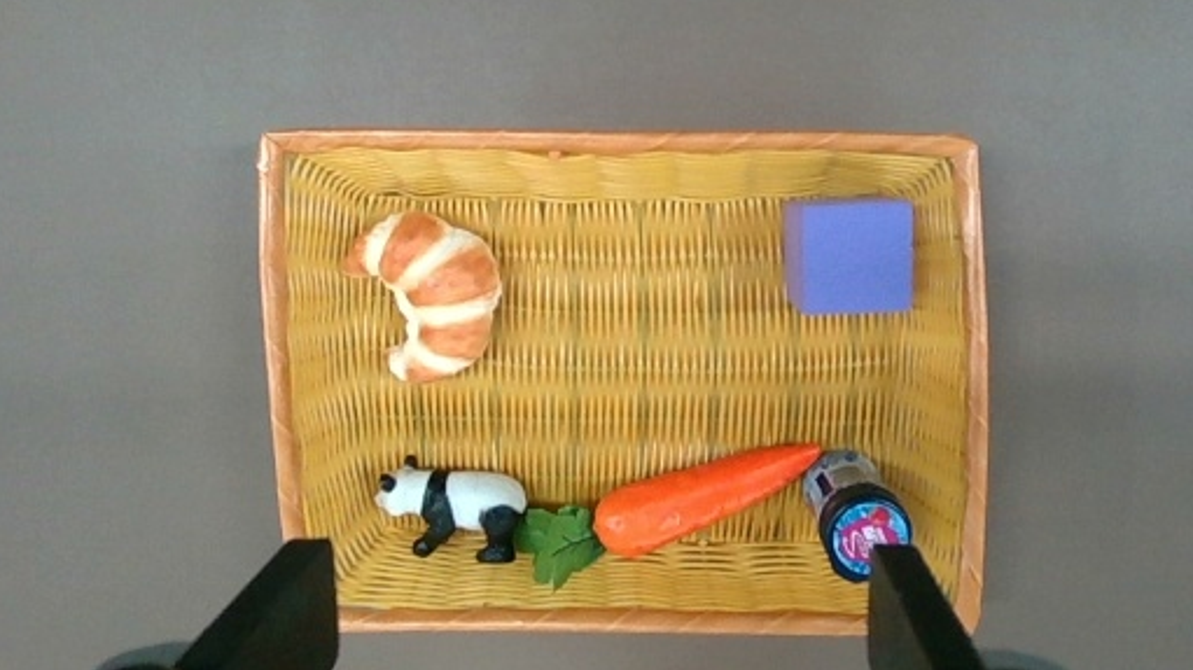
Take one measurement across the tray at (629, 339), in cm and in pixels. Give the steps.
Actual span ≈ 39.7 cm
Opposite edges: (273, 381), (987, 385)
Apparent span = sqrt((987 - 273)^2 + (385 - 381)^2) = 714 px
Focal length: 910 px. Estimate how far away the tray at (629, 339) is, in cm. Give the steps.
Distance = focal length * actual span / apparent span = 910 * 39.7 / 714 = 50.6 cm
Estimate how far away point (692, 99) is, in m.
0.554
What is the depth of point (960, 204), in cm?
49.7
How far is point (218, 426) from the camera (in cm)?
56.6
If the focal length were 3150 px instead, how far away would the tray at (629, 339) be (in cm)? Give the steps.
Distance = focal length * actual span / apparent span = 3150 * 39.7 / 714 = 175.1 cm
